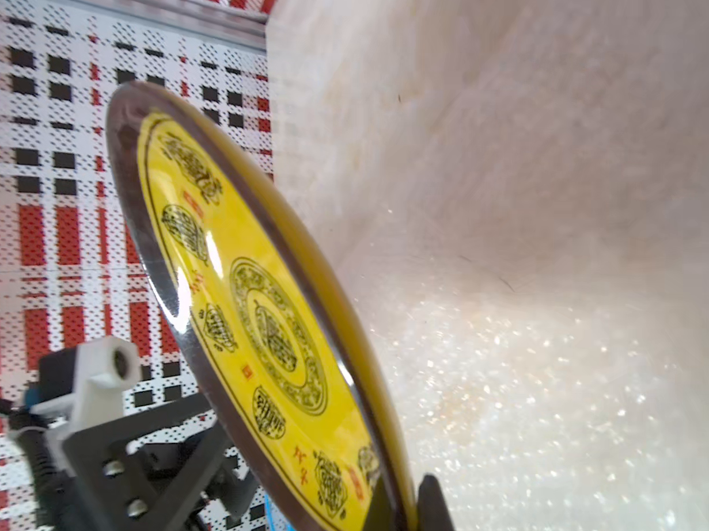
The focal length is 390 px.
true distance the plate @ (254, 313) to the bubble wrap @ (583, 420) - 144 mm.
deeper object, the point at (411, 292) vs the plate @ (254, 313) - The point at (411, 292).
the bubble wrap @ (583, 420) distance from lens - 154 mm.
